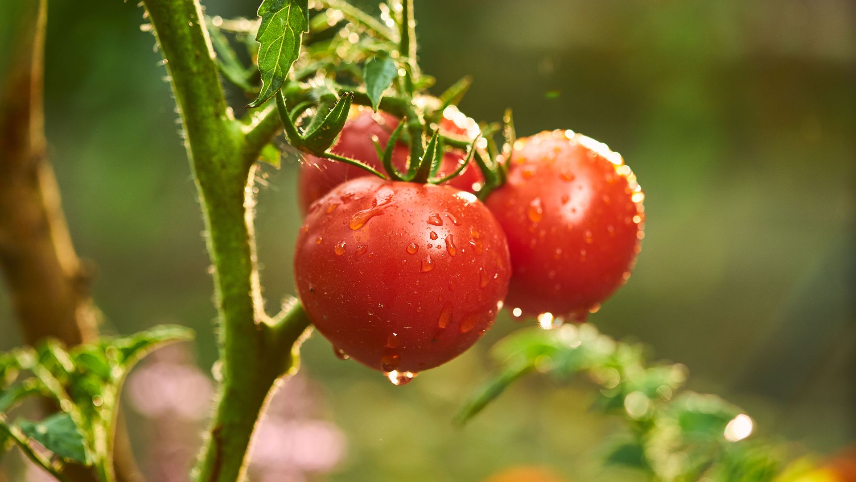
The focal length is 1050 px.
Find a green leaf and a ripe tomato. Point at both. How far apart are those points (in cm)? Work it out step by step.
Green leaf: at (143, 343), depth ≈ 40.5 cm
Ripe tomato: at (401, 272), depth ≈ 31.6 cm
Difference in the image plane ≈ 10.6 cm
Depth difference = 40.5 − 31.6 = 8.9 cm
Distance = √(difference in the image plane² + depth difference²) = √(10.6² + 8.9²) = 13.8 cm
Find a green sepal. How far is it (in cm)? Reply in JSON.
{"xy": [329, 127], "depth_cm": 29.3}
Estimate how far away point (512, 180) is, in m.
0.370
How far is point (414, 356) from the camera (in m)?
0.327
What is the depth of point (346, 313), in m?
0.318
